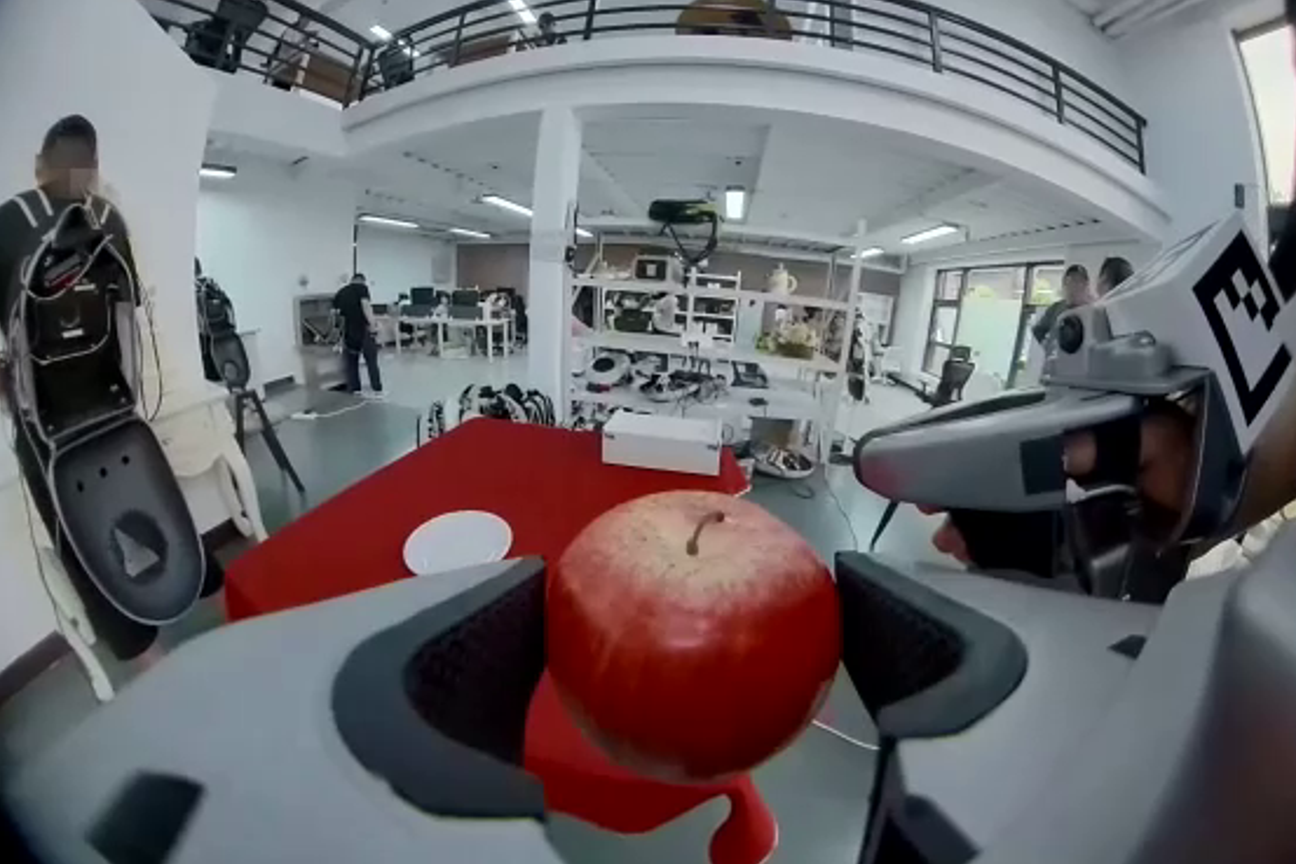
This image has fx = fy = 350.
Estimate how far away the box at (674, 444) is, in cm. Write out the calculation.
Physical span ≈ 25.1 cm
Edges: (600, 438), (721, 448)
Apparent span = √((721 − 600)² + (448 − 438)²) = 121 px
Depth = focal length × physical span / apparent span = 350 × 25.1 / 121 = 72.6 cm
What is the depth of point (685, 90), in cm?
188.6
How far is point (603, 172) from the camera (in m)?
3.930
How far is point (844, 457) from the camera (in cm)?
259.0
